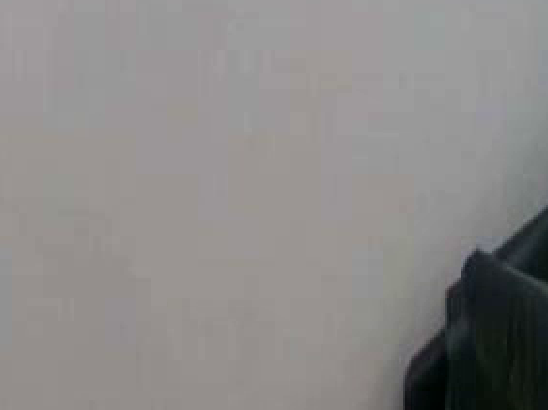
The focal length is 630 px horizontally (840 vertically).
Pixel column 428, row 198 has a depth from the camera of 45.1 cm.
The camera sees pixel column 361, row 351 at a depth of 44.8 cm.
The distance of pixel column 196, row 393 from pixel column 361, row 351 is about 11.6 cm.
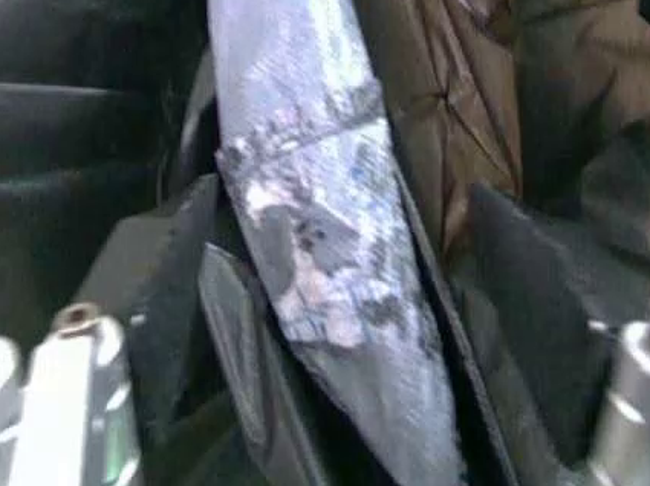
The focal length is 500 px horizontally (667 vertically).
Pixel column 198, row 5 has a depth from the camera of 19.6 cm.
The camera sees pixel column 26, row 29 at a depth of 15.3 cm.
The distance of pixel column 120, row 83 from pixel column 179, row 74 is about 2.6 cm.
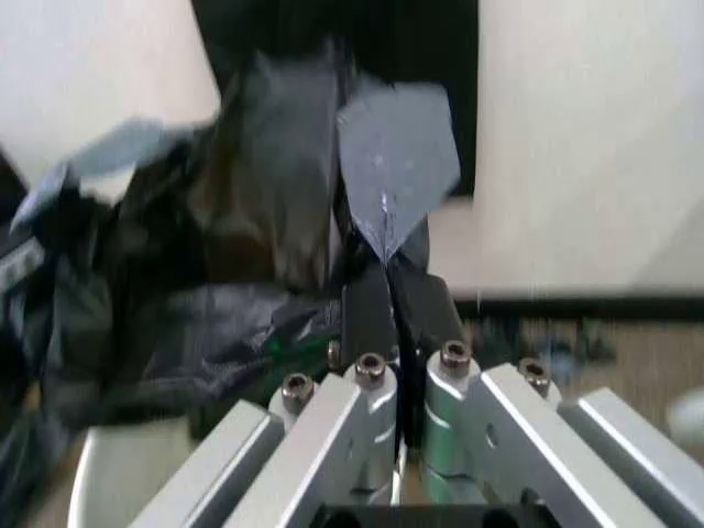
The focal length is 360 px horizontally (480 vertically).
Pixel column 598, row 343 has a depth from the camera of 53.3 cm.
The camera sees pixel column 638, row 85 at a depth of 38.3 cm.
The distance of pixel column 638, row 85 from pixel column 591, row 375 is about 29.9 cm.
